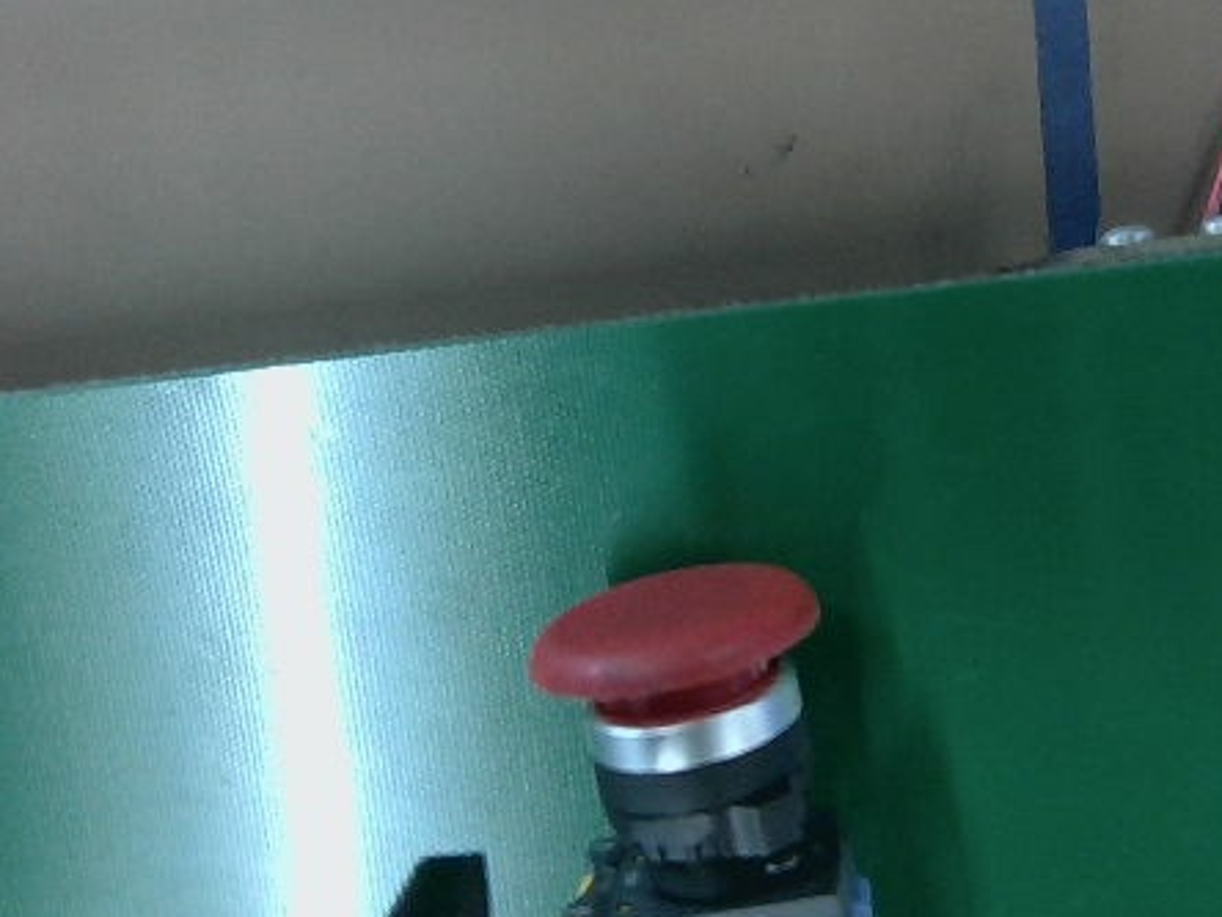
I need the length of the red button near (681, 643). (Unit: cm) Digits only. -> 4.0
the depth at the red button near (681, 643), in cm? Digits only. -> 17.0
